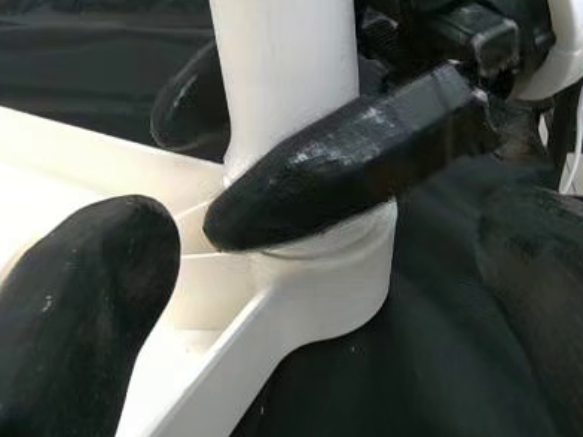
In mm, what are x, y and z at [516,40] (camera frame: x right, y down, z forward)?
(52, -41, 139)

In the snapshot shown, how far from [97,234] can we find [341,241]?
0.360 ft

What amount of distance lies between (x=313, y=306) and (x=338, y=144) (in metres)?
0.086

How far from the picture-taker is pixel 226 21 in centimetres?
14.3

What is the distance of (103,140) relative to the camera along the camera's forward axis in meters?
0.231

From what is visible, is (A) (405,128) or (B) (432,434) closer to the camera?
(A) (405,128)

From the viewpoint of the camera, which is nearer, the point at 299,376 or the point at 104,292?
the point at 104,292

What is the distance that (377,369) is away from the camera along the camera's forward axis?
20.4 cm

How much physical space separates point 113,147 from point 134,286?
15.5 cm

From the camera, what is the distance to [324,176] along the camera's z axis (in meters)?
0.127

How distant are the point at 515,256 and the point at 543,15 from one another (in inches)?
3.43

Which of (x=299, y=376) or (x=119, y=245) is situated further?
(x=299, y=376)

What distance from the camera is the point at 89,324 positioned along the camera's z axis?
0.068 meters

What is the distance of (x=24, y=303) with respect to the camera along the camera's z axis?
0.065 meters

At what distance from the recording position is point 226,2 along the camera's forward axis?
14.0cm

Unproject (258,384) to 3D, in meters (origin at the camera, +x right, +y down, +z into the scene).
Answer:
(-0.011, 0.053, 0.197)

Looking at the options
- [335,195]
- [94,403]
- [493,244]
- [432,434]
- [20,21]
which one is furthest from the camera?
[20,21]

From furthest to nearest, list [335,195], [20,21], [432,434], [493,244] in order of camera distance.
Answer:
[20,21]
[432,434]
[335,195]
[493,244]

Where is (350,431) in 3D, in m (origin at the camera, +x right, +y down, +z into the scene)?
(0.018, 0.065, 0.189)

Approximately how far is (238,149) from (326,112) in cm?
3.1

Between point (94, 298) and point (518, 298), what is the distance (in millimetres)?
57

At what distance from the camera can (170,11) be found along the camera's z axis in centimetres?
45.2

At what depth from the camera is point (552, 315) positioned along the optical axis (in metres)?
0.077
